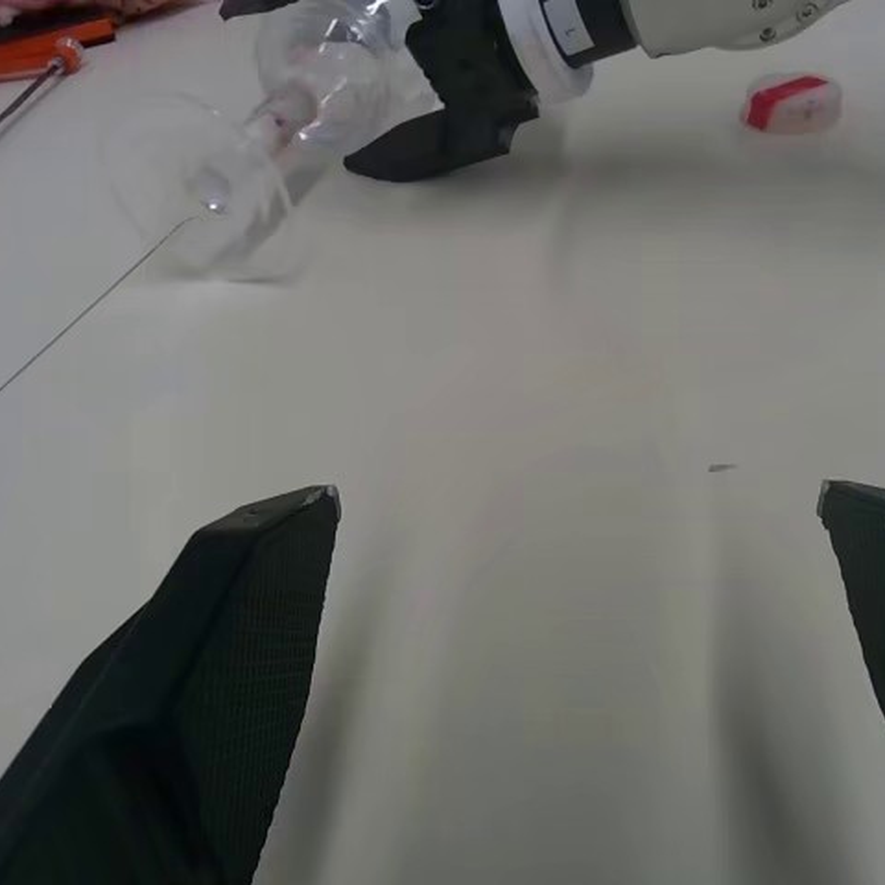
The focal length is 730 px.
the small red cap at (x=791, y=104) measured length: 0.04m.
